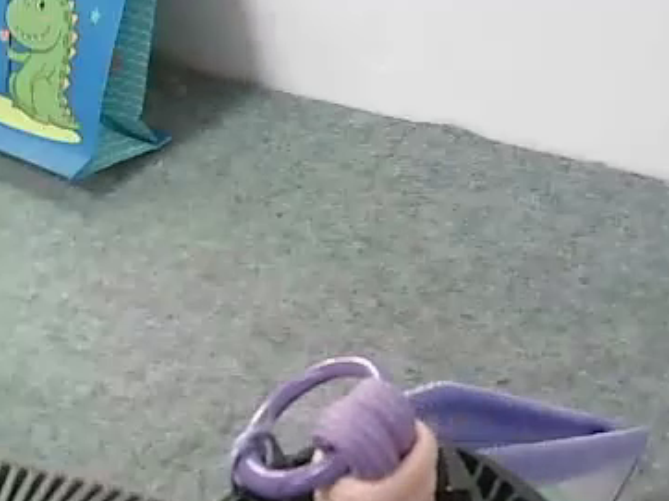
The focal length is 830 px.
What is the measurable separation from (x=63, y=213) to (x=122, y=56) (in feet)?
0.405

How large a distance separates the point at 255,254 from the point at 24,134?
0.208 metres

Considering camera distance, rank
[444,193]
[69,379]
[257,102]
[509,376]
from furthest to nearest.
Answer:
[257,102], [444,193], [69,379], [509,376]

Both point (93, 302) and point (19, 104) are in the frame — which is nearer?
point (93, 302)

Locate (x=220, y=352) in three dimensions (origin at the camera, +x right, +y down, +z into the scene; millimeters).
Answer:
(-56, 51, 425)

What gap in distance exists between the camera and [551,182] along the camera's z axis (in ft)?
1.566

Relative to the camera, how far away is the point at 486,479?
0.114 metres

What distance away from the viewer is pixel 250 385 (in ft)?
1.334

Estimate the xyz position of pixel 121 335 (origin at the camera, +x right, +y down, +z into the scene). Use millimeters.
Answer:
(-109, 44, 445)

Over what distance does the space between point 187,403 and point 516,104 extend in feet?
0.936

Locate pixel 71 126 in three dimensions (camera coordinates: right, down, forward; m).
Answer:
(-0.166, -0.078, 0.568)

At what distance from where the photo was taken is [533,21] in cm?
51.0

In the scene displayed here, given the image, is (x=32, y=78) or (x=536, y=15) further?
(x=32, y=78)

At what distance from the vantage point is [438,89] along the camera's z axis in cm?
56.4

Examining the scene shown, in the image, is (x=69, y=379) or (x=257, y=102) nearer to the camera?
(x=69, y=379)

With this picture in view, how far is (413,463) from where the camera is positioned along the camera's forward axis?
10.9cm

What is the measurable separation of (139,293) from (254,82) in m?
0.208

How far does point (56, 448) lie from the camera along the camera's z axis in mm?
400

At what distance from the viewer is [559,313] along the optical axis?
406 millimetres

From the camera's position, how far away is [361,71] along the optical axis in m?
0.594

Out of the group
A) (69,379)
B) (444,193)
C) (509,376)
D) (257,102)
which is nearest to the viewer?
(509,376)

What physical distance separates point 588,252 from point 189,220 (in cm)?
23.0

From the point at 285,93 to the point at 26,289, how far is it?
8.36 inches
